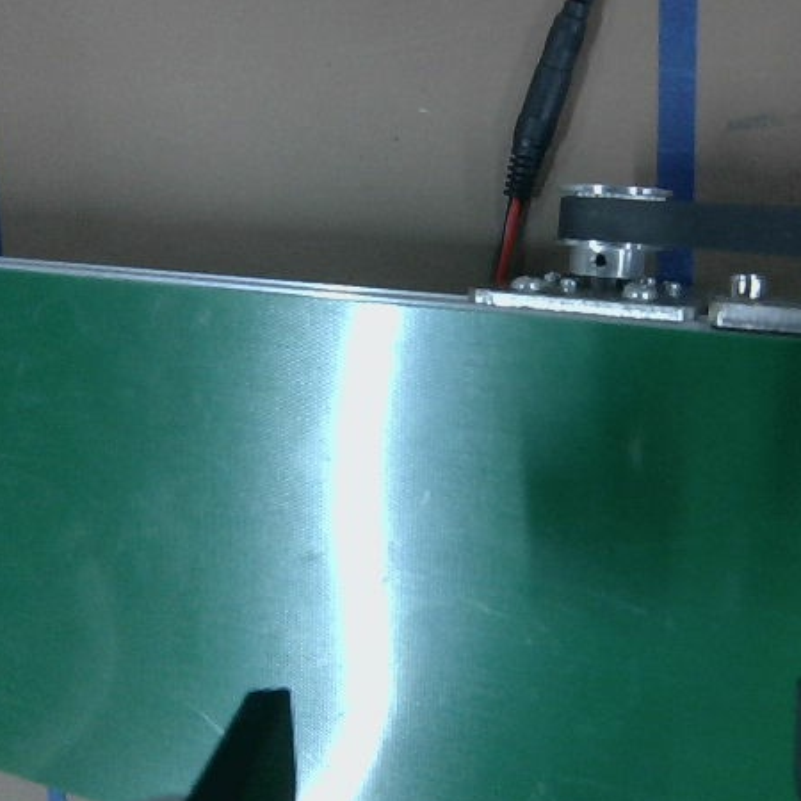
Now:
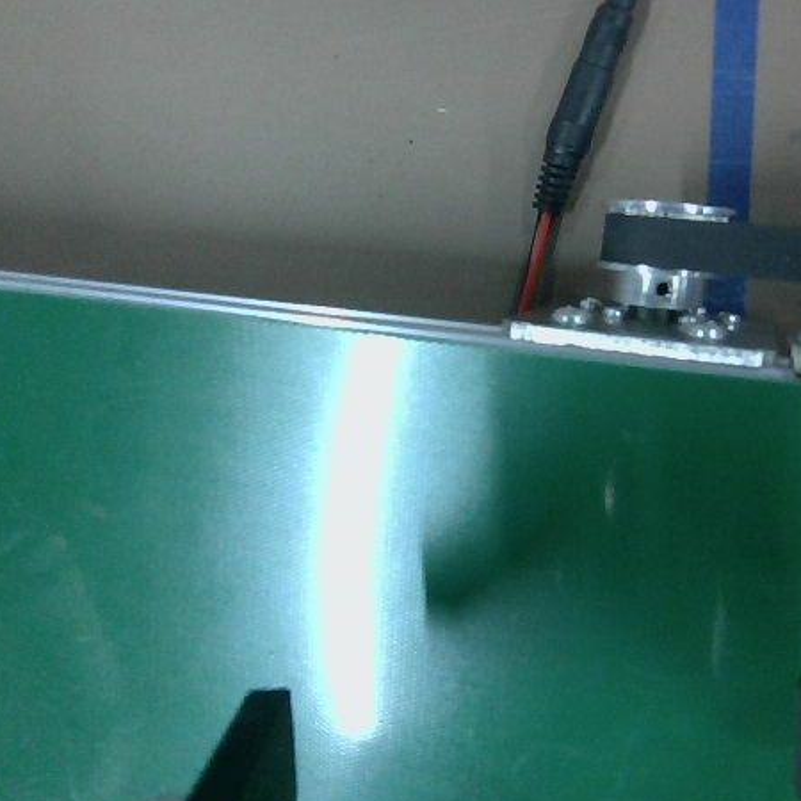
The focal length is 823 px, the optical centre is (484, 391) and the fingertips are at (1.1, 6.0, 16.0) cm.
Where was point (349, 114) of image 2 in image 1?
[341, 115]
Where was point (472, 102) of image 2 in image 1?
[449, 102]
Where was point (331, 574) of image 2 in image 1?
[343, 539]
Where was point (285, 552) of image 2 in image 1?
[299, 520]
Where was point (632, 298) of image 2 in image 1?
[585, 269]
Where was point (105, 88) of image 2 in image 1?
[122, 95]
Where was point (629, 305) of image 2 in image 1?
[583, 275]
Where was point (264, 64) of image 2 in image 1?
[264, 72]
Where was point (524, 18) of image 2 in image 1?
[492, 27]
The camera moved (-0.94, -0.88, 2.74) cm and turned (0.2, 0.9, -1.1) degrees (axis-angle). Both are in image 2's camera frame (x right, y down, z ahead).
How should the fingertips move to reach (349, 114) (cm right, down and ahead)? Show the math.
In image 1: (341, 115)
Lens distortion: small
Corrected for the turn = (341, 115) rotated by (-0.2, -0.9, 1.1) degrees = (333, 115)
Disparity in x = 333 - 349 = -16 px
Pixels from centre = 333 - 484 = -151 px
Depth = (focal length × move right - pixels from centre × move ahead) / disparity = (823 × (-0.94) - (-151) × 2.74) / (-16) = (-773.62 - (-413.74)) / (-16) = -359.88 / (-16) = 22.5 cm
Right of the camera = (x - centre x) × depth / focal length = (349 - 484) × 22.5 / 823 = -3.7 cm
Down from the camera = (y - centre y) × depth / focal length = (114 - 391) × 22.5 / 823 = -7.6 cm
Offset = (right, down, depth) - fingertips = (-3.7, -7.6, 22.5) - (1.1, 6.0, 16.0) = (-4.8, -13.6, 6.5) cm
Would closing now pinch that exact spot? no
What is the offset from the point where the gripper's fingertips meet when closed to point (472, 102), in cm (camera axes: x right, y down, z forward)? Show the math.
In image 1: (449, 102)
Lens distortion: small
Corrected for the turn = (449, 102) rotated by (-0.2, -0.9, 1.1) degrees = (442, 104)
Disparity in x = 442 - 472 = -30 px
Pixels from centre = 442 - 484 = -42 px
Depth = (focal length × move right - pixels from centre × move ahead) / disparity = (823 × (-0.94) - (-42) × 2.74) / (-30) = (-773.62 - (-115.08)) / (-30) = -658.54 / (-30) = 22.0 cm
Right of the camera = (x - centre x) × depth / focal length = (472 - 484) × 22.0 / 823 = -0.3 cm
Down from the camera = (y - centre y) × depth / focal length = (102 - 391) × 22.0 / 823 = -7.7 cm
Offset = (right, down, depth) - fingertips = (-0.3, -7.7, 22.0) - (1.1, 6.0, 16.0) = (-1.4, -13.7, 6.0) cm
Would closing now pinch that exact spot? no
